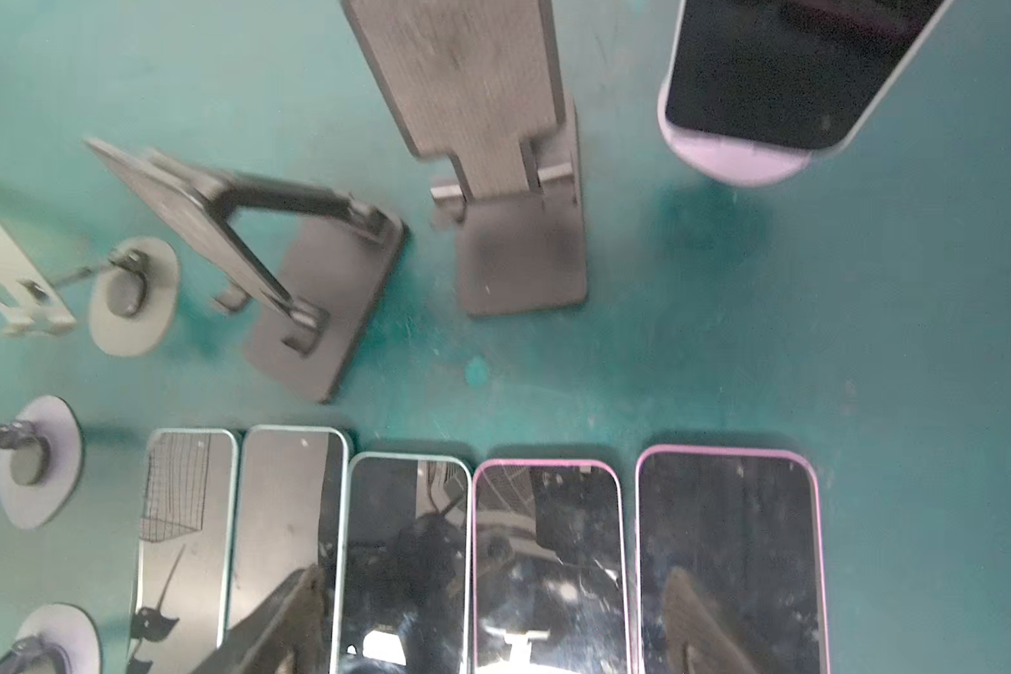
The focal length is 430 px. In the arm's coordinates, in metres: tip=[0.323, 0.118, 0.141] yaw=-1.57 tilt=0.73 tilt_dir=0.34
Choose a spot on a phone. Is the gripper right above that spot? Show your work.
Phone: pixel (553, 653)
Spot straight below the gripper: (560, 513)
Error right in the image: about -0.006 m
Error up in the image: about -0.058 m
Image right, in the arm's axes = (cos(yaw), sin(yaw)) = (cos(-1.57), sin(-1.57)) = (0.001, -1.000)
Image up, in the arm's axes = (-sin(yaw), cos(yaw)) = (1.000, 0.001)
Move = error right * image right + error up * image up = -0.006 * (0.001, -1.000) + (-0.058) * (1.000, 0.001) = (-0.058, 0.006) m
Target = tip + move = (0.323, 0.118) + (-0.058, 0.006) = (0.265, 0.124) m
Distance to move = sqrt((-0.058)^2 + 0.006^2) = 0.058 m
Lined up (within 0.02 m)? 0.058 >= 0.02, so no
